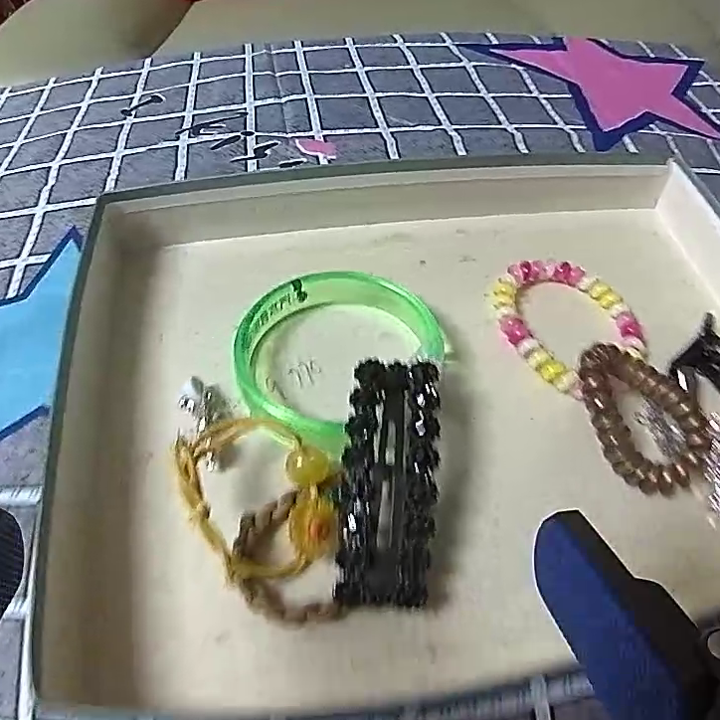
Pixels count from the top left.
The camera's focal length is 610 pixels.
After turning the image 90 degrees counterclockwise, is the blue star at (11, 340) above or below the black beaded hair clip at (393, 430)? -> below
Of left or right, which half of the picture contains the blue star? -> left
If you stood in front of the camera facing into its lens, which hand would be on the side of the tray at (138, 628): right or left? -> right
